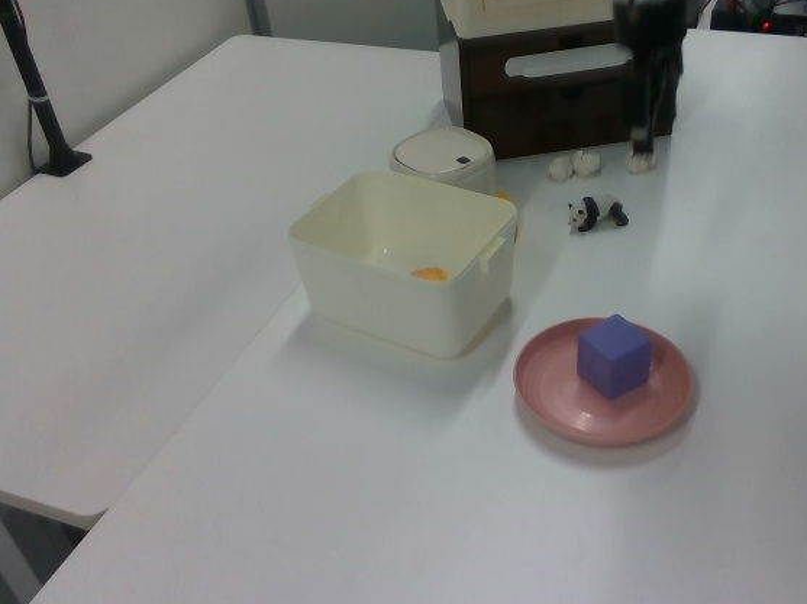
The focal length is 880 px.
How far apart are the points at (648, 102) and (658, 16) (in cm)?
8.9
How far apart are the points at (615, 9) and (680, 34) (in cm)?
7.1
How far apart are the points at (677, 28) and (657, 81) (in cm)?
5.8
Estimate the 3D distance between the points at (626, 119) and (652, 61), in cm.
6.4
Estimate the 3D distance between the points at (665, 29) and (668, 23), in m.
0.006
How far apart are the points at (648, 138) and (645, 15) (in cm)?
13.0
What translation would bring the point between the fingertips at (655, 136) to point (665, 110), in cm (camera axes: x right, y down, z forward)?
1.7, -3.3, 2.4
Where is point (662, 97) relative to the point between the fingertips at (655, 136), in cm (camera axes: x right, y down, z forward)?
1.2, -4.7, 1.7
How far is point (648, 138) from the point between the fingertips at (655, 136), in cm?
5.6
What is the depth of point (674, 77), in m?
0.973
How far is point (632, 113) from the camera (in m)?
0.933
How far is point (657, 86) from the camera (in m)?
0.924
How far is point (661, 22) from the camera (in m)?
0.884
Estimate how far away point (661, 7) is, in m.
0.877
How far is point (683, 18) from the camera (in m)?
0.898
